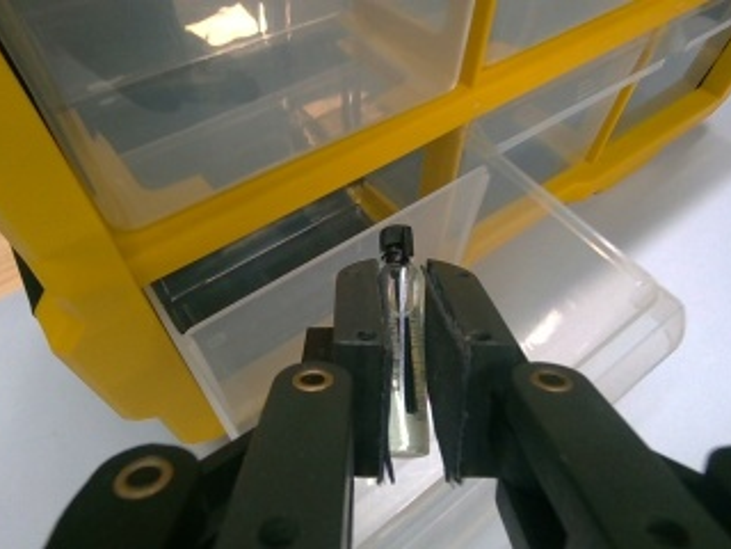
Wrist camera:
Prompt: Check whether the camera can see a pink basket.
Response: No

Prompt: How far back from the lens is the spot at <26, 463>?
Response: 8.0 inches

Prompt: Where in the image do you see the open drawer, and how far from the camera (in inches)?
Response: <572, 284>, 10.5 inches

Prompt: How far into the scene is the spot at <368, 195>, counting from the camera?
Response: 10.2 inches

